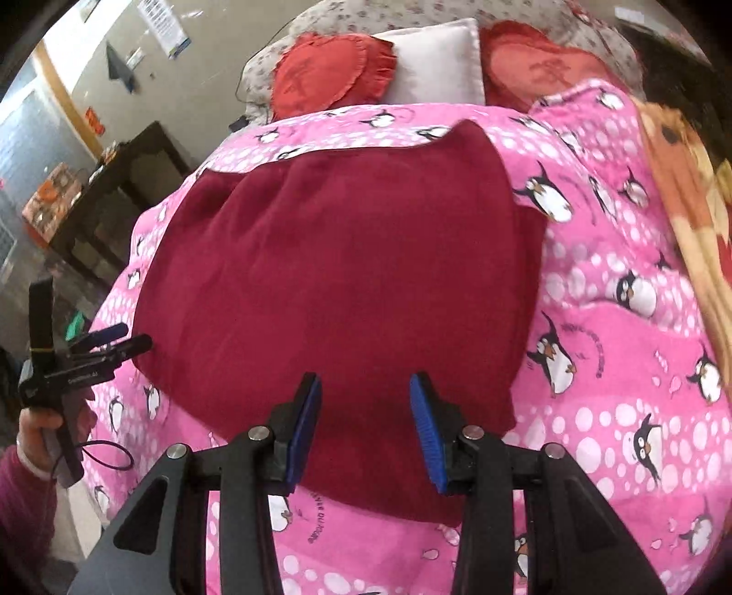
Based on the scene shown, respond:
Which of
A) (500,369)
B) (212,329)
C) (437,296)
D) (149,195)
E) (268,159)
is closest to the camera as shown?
(500,369)

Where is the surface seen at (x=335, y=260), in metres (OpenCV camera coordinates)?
(-0.021, -0.031, 0.184)

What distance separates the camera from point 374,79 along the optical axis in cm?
46.6

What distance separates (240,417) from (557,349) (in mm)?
229

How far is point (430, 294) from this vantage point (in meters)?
0.16

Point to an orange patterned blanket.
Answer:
(686, 183)

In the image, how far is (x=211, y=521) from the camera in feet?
0.47

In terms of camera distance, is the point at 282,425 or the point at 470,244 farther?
the point at 470,244

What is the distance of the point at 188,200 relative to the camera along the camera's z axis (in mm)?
262

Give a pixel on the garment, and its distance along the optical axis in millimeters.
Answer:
(339, 275), 179 millimeters

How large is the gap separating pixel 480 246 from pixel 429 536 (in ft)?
0.59

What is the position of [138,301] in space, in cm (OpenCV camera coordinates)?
(-26.5, -0.7, 24.8)

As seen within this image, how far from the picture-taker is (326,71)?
0.48m

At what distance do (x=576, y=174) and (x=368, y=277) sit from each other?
0.21 m

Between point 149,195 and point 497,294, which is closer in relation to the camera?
point 497,294

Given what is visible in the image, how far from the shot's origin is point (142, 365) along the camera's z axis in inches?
9.58

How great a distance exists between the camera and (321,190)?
0.714 ft

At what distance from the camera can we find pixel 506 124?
226 mm

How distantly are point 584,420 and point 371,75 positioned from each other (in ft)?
2.23

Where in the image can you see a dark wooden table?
(128, 181)
